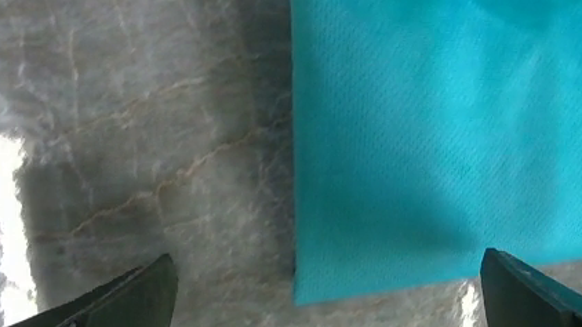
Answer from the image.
fingertip plane to the teal cloth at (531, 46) ... 0.049 metres
the teal cloth left-right relation to gripper ... right
